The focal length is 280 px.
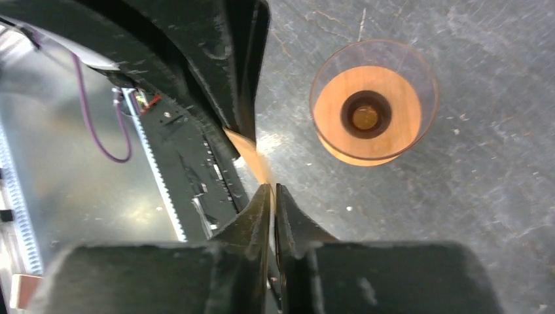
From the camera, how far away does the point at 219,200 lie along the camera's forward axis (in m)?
0.52

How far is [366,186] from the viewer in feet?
1.51

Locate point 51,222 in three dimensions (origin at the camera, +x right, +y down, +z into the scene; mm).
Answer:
(-497, 144, 617)

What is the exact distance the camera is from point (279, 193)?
0.13 m

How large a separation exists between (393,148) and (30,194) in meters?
0.77

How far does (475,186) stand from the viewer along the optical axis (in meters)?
0.42

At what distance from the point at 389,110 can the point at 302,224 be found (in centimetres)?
27.5

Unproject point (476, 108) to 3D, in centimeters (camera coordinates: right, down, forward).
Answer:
(30.6, -7.5, 42.8)

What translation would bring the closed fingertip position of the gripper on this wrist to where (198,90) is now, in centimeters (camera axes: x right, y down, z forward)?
(-3.0, -4.6, -3.2)

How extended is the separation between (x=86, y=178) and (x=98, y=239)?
0.437 ft

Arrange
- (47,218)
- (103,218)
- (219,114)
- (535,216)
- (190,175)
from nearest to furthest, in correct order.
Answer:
1. (219,114)
2. (535,216)
3. (190,175)
4. (103,218)
5. (47,218)

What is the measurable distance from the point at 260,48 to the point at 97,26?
0.08m

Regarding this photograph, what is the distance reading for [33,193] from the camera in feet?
2.09

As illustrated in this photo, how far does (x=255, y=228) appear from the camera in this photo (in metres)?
0.09

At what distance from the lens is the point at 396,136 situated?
322 mm

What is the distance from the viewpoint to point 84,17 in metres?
0.07

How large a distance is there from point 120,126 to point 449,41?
2.083ft

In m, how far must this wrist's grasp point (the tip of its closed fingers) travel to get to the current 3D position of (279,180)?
0.35

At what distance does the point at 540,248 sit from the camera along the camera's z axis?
0.39 m

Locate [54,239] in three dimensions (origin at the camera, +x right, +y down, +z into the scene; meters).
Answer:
(-0.485, 0.180, 0.611)

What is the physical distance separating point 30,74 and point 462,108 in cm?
91.9

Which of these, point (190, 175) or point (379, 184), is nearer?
point (379, 184)

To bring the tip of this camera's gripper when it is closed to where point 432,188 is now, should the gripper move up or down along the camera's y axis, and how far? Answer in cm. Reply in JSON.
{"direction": "down", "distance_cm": 3.0}

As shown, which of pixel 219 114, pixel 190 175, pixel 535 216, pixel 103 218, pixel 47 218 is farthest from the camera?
pixel 47 218

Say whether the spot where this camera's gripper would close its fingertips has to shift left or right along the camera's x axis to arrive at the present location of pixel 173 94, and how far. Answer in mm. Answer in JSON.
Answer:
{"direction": "left", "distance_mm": 40}

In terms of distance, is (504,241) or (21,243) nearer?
(504,241)
